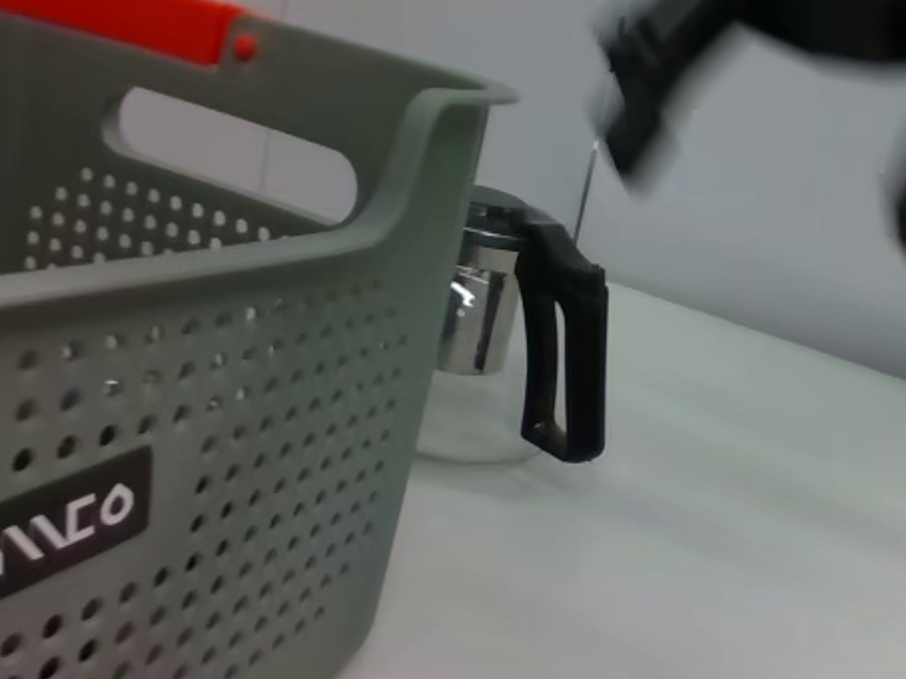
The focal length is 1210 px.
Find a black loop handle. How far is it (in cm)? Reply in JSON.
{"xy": [555, 274], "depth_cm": 54.3}
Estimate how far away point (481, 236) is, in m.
0.545
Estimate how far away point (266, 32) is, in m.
0.423
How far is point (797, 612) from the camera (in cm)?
51.5
